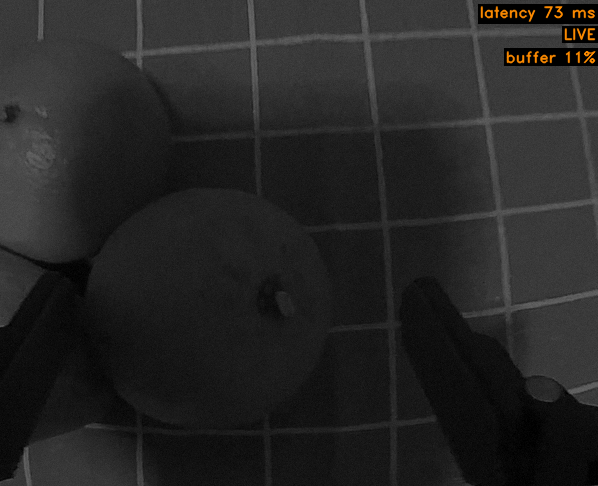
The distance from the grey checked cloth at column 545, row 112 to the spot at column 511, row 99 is 1.4 centimetres.
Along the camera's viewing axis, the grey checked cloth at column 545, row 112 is 16.6 centimetres out.
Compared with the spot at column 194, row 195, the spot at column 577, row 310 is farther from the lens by 4.0 centimetres.
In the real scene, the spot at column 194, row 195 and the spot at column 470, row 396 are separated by 7.6 centimetres, point to point.
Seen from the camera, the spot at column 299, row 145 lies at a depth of 16.5 centimetres.
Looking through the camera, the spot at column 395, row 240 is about 16.3 centimetres away.
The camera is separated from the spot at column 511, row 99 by 16.6 centimetres.
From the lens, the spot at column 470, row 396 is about 8.2 centimetres away.
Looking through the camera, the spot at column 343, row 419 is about 15.5 centimetres away.
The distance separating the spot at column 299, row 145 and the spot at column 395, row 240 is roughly 4.4 centimetres.
